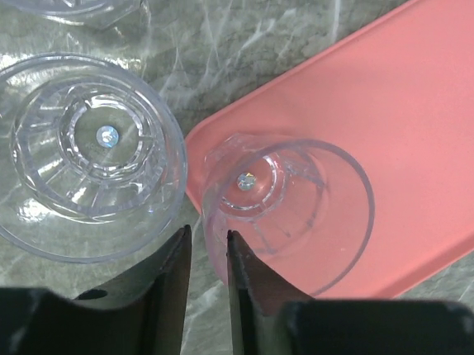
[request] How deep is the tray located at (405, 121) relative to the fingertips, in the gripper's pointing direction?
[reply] About 12.1 cm.
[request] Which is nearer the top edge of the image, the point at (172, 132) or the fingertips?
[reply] The point at (172, 132).
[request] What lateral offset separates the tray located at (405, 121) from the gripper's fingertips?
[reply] 14.4 cm right.
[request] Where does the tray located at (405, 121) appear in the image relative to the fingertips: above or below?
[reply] Above.
